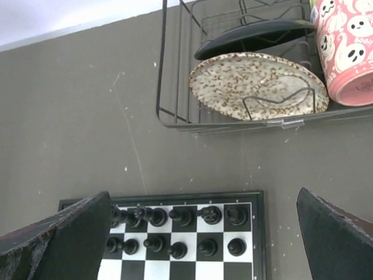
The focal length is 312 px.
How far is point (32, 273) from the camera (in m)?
0.081
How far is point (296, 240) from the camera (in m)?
0.379
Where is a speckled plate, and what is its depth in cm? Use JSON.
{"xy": [257, 85], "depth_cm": 37.3}
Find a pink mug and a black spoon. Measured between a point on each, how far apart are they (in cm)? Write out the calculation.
Pink mug: pixel (360, 29), depth ≈ 31.8 cm
Black spoon: pixel (257, 35), depth ≈ 31.9 cm
Offset in the image plane ≈ 10.7 cm
Depth offset = 31.9 − 31.8 = 0.1 cm
Distance = √(offset in the image plane² + depth offset²) = √(10.7² + 0.1²) = 10.7 cm
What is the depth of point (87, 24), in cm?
61.7
